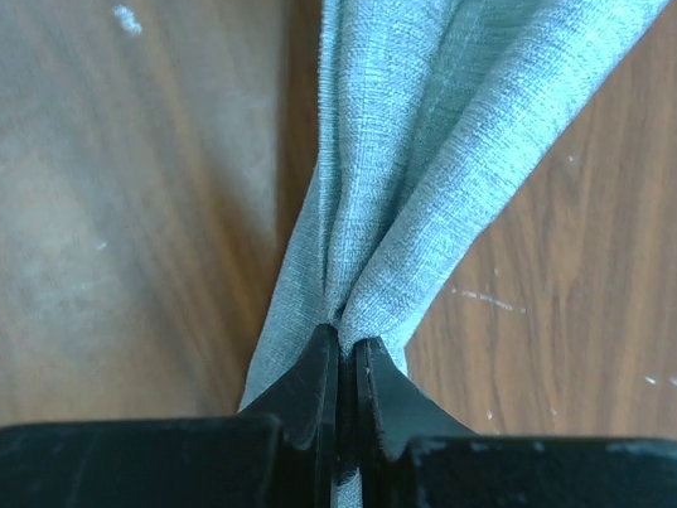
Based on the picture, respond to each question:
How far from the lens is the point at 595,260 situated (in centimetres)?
21.8

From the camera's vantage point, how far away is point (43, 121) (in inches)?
5.71

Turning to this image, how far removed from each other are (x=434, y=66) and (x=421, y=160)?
0.031 m

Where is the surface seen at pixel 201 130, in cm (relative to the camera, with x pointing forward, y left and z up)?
(15.7, 4.3, 3.8)

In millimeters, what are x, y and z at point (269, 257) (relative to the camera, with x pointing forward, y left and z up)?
(174, 24, -1)

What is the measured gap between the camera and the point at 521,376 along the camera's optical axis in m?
0.223

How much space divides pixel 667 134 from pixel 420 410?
19.9 cm

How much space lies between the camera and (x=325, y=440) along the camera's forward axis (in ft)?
0.229

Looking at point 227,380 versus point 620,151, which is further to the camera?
point 620,151

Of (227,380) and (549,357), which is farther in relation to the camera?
(549,357)

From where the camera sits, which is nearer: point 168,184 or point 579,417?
point 168,184

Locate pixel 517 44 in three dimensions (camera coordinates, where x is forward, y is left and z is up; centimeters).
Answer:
(13.2, -4.8, 5.6)

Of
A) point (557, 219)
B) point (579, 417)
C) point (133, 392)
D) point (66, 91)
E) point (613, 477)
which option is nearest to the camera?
point (613, 477)

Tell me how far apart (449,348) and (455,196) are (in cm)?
9.4

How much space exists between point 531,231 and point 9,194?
0.185 meters

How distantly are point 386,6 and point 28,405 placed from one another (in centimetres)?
16.9

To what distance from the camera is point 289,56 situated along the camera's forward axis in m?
0.160

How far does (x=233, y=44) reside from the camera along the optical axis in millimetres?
154

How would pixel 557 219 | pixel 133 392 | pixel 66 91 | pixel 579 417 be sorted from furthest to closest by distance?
pixel 579 417, pixel 557 219, pixel 133 392, pixel 66 91

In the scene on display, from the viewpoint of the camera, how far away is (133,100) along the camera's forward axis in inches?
5.91

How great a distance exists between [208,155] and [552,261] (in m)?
0.147

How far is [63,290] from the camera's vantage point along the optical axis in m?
0.158

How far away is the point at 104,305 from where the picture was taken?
0.162 meters
